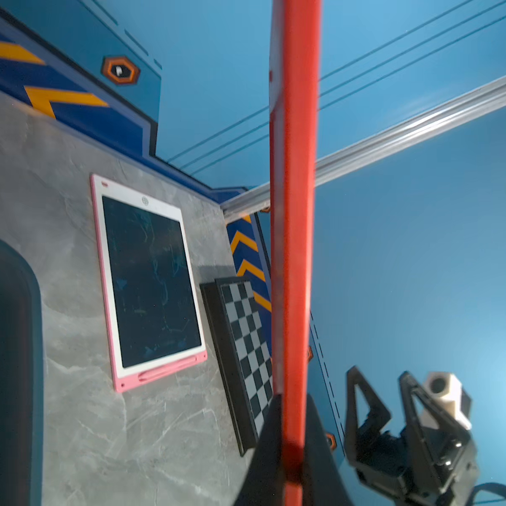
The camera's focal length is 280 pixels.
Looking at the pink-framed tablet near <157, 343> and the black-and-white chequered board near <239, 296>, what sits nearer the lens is the pink-framed tablet.
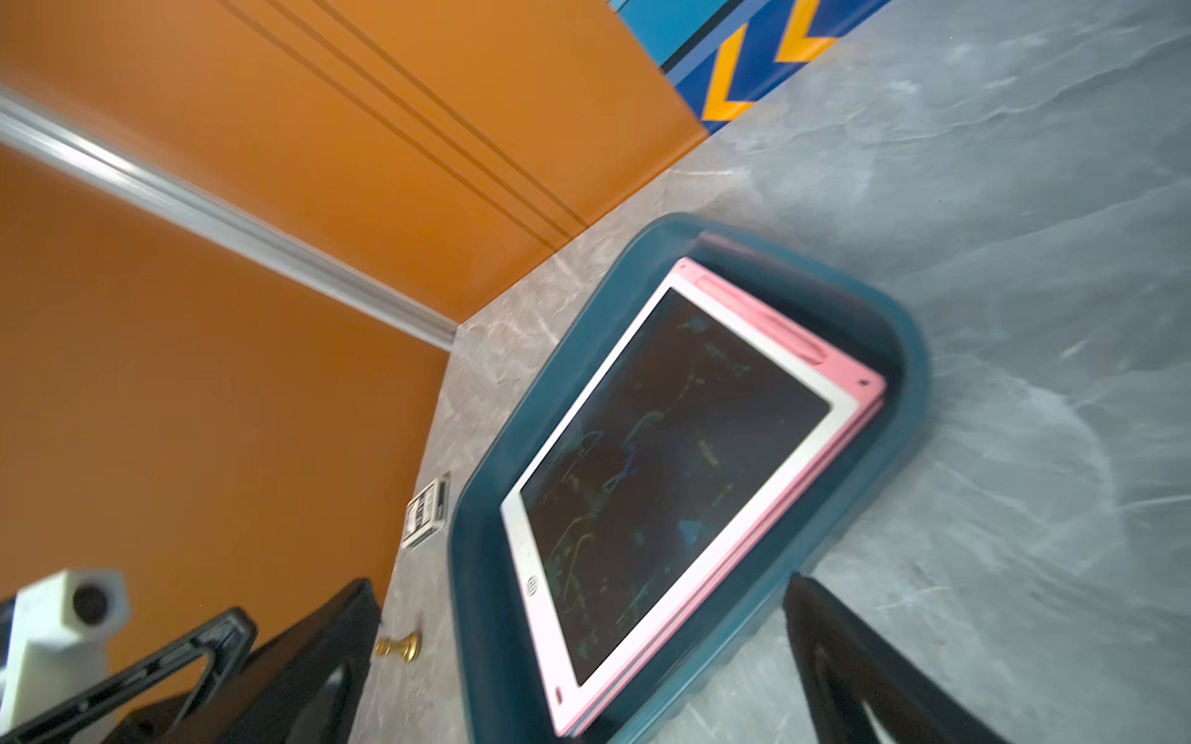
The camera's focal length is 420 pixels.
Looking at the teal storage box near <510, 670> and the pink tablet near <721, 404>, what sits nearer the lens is the pink tablet.
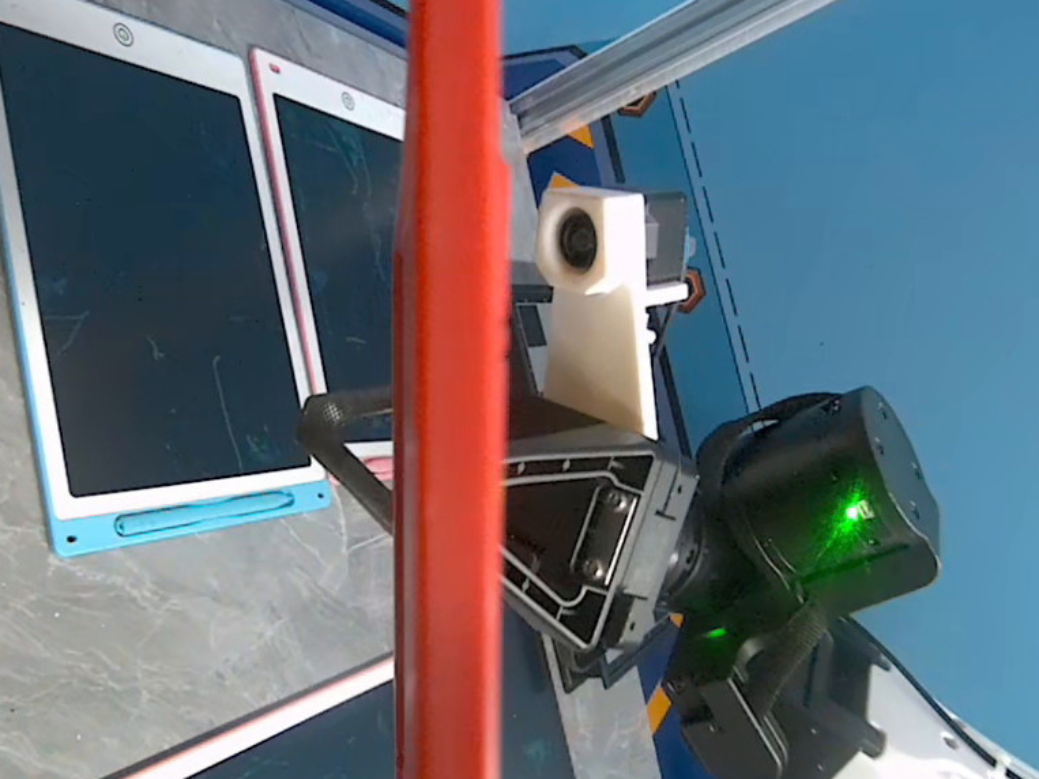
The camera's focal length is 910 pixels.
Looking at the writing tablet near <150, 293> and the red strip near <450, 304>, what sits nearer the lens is the red strip.
